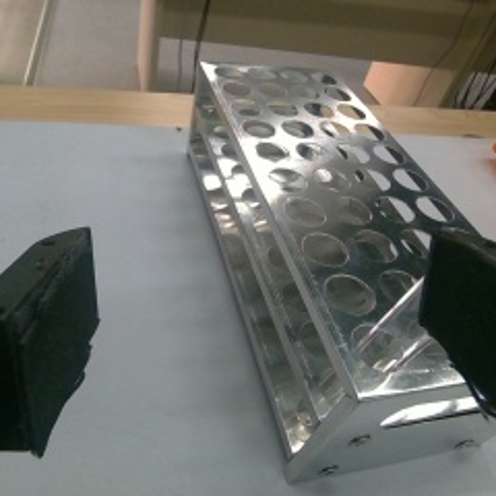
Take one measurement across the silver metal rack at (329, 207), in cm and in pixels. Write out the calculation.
True span: about 11.7 cm
Opposite edges: (235, 286), (462, 217)
Apparent span = sqrt((462 - 235)^2 + (286 - 217)^2) = 237 px
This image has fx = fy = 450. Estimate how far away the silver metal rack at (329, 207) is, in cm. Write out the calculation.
Depth = focal length * true span / apparent span = 450 * 11.7 / 237 = 22.2 cm
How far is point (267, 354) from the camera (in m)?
0.211
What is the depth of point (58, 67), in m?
1.906
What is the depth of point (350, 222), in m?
0.198
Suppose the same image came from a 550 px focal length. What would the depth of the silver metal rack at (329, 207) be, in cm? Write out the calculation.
Depth = focal length * true span / apparent span = 550 * 11.7 / 237 = 27.2 cm
